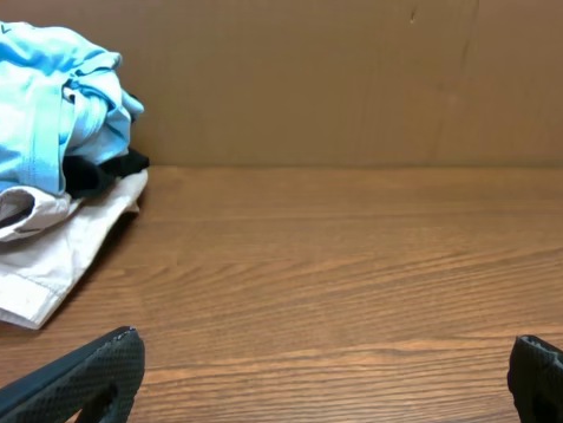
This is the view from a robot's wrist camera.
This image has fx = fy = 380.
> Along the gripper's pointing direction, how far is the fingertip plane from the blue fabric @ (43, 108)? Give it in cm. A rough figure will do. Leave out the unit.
24
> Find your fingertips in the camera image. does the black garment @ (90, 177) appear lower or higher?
higher
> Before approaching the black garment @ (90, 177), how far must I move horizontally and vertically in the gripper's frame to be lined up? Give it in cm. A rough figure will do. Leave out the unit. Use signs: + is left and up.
[+21, -5]
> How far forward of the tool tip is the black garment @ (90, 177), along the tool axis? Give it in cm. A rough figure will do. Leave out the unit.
24
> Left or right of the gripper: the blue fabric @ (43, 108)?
left
